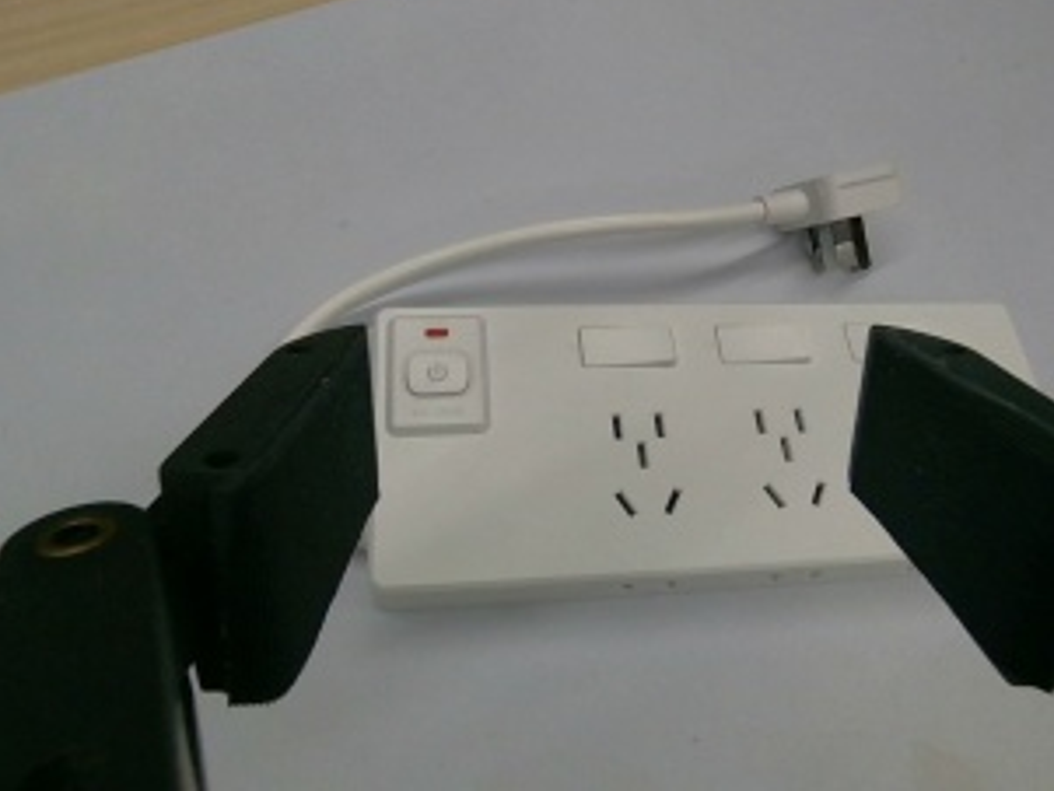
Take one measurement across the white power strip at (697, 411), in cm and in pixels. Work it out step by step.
True size ≈ 8.6 cm
Edge pixels: (696, 310), (699, 586)
Size in pixels = sqrt((699 - 696)^2 + (586 - 310)^2) = 276 px
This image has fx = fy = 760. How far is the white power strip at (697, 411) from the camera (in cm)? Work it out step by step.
Distance from the camera = focal length * true size / size in pixels = 760 * 8.6 / 276 = 23.7 cm
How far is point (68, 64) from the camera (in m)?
0.297
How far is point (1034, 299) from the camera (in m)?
0.294
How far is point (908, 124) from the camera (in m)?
0.330
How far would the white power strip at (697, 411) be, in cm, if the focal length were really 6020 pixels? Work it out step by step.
Distance from the camera = focal length * true size / size in pixels = 6020 * 8.6 / 276 = 187.6 cm
